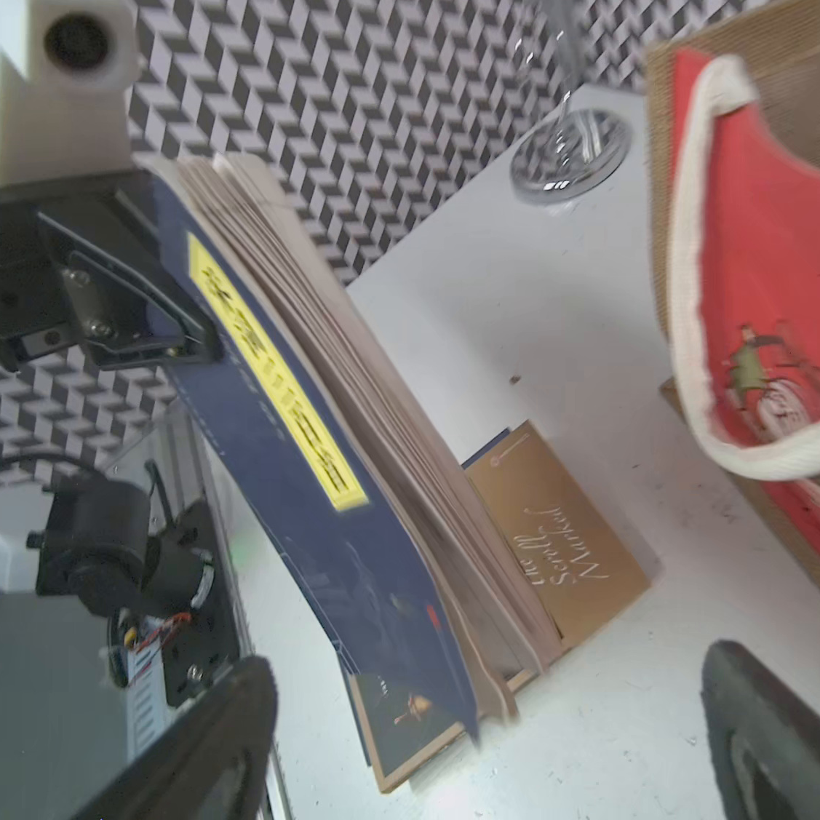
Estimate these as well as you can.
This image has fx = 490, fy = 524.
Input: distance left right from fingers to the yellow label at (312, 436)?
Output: About 4.5 cm left.
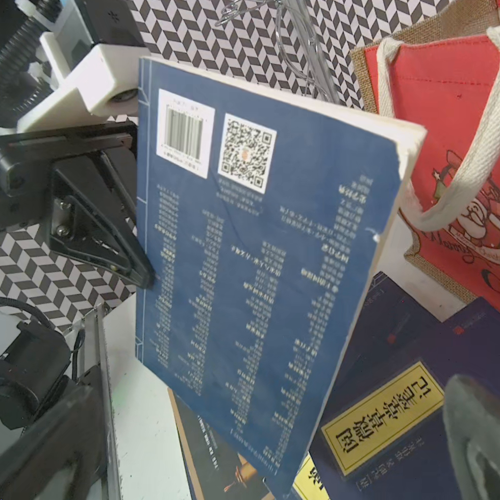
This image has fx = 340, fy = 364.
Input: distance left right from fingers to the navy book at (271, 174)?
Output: About 1.0 cm right.
